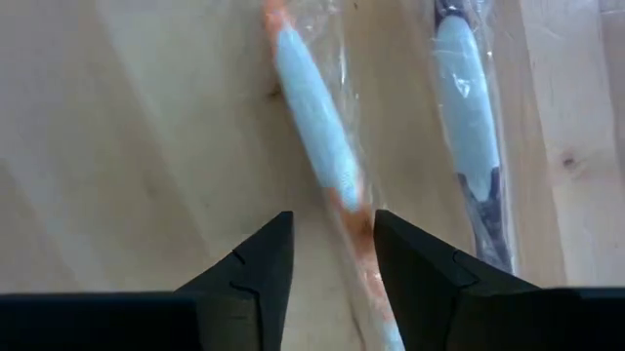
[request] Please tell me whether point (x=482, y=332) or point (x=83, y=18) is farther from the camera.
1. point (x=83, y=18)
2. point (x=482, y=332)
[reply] 1.
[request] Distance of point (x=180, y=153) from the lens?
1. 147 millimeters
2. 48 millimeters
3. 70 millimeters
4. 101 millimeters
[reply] 4.
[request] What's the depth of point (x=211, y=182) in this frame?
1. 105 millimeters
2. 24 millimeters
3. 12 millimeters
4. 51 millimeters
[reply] 1.
